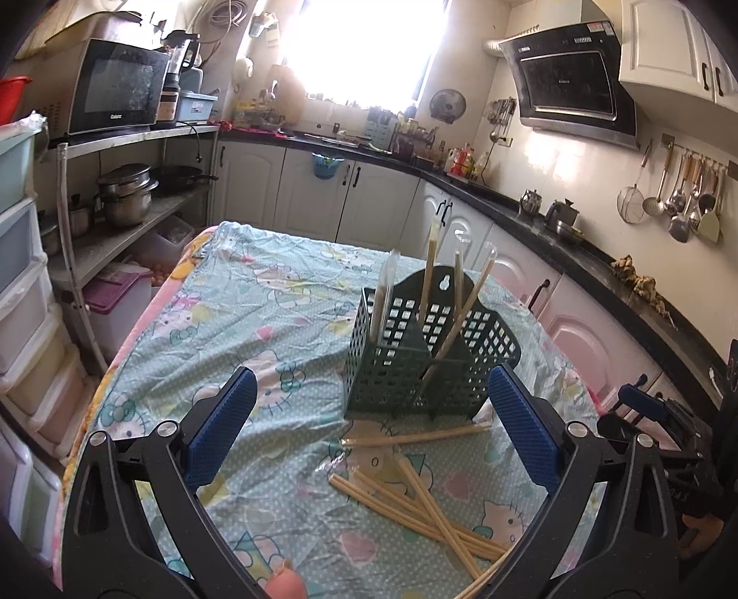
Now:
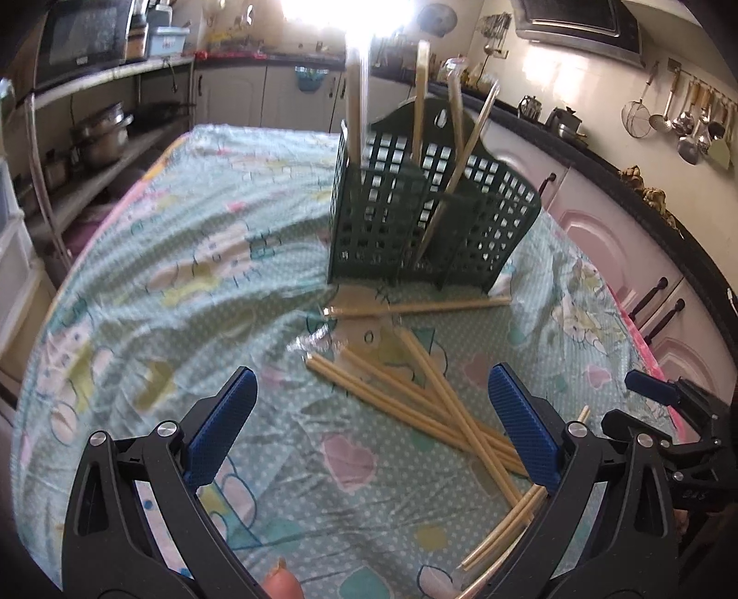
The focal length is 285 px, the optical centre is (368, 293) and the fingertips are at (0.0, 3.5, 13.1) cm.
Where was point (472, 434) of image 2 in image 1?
[446, 531]
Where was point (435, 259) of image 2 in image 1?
[431, 397]
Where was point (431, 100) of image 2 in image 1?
[438, 267]
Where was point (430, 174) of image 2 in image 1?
[432, 327]
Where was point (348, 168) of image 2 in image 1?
[367, 344]
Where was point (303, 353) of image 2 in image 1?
[326, 474]
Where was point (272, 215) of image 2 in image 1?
[296, 345]
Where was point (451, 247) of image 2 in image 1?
[444, 391]
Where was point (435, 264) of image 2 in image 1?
[431, 401]
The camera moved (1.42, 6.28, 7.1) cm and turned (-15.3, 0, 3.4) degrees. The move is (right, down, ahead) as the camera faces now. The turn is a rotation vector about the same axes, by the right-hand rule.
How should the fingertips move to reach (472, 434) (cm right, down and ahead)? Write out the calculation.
Same point in image 1: (446, 531)
Lens distortion: too large to triangulate
Depth ~ 16.4 cm
Right of the camera ~ 6.9 cm
Down from the camera ~ 9.4 cm
Offset = (right, down, depth) - fingertips = (6.9, 9.4, 16.4) - (0.0, 3.5, 13.1) = (6.9, 5.9, 3.3) cm
Between the fingers? no
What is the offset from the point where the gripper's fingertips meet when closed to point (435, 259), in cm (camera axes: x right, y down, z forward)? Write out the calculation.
Same point in image 1: (431, 397)
Lens distortion: too large to triangulate
Depth ~ 25.2 cm
Right of the camera ~ 6.1 cm
Down from the camera ~ -3.1 cm
Offset = (right, down, depth) - fingertips = (6.1, -3.1, 25.2) - (0.0, 3.5, 13.1) = (6.1, -6.6, 12.1) cm
Between the fingers? no
